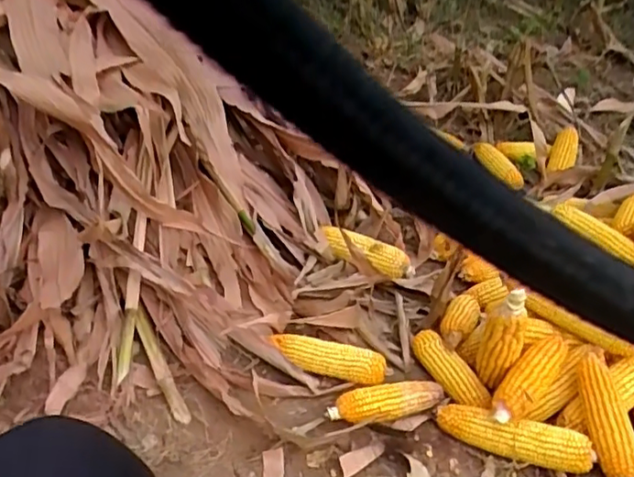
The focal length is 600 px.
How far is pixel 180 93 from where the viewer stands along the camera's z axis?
3.066 ft

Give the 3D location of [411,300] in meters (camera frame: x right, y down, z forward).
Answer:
(0.167, 0.109, 1.062)

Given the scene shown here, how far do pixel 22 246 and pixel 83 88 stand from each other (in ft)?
0.904

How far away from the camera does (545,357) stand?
866 mm

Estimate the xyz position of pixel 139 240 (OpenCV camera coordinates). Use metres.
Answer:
(-0.302, 0.004, 1.024)

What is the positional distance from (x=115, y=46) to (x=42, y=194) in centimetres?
28.2

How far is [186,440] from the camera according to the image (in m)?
0.863

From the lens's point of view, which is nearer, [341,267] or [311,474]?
[311,474]

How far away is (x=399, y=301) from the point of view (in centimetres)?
102.7

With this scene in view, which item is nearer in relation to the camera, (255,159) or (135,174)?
(135,174)

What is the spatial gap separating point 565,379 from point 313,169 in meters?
0.593

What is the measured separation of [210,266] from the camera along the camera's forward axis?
42.92 inches

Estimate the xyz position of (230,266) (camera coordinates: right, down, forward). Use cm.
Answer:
(-15.5, 5.0, 108.1)

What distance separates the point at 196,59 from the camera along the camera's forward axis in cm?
90.2

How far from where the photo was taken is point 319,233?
1.091 m

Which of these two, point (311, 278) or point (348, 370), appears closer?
point (348, 370)

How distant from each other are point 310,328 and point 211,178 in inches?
12.33

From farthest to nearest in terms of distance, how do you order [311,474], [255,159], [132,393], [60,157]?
[255,159], [60,157], [132,393], [311,474]

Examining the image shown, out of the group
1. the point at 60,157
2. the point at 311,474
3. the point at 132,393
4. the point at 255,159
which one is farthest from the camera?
the point at 255,159

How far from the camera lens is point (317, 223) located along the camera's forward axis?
111.3cm

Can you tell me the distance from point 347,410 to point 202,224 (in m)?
0.396

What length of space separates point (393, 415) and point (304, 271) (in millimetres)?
291

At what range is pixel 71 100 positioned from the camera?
85.1 centimetres
